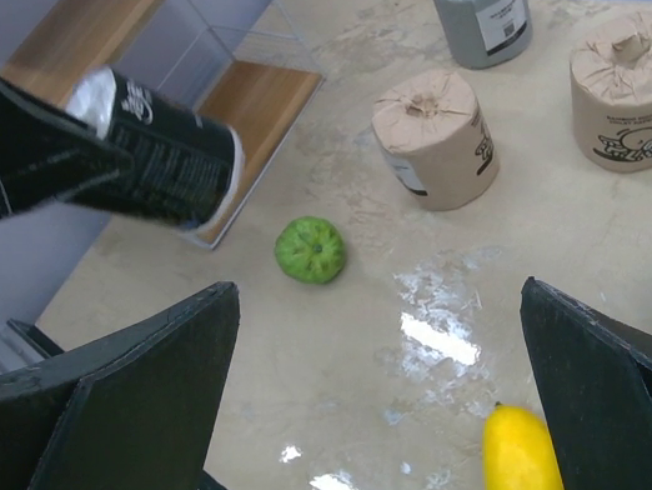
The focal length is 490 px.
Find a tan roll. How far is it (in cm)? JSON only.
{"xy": [429, 124], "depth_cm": 46.7}
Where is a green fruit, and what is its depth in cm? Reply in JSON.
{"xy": [310, 248], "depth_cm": 51.2}
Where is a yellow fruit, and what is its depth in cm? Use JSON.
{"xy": [520, 466], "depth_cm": 36.0}
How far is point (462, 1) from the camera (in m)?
0.539
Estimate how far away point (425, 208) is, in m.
0.555
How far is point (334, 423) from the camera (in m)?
0.481
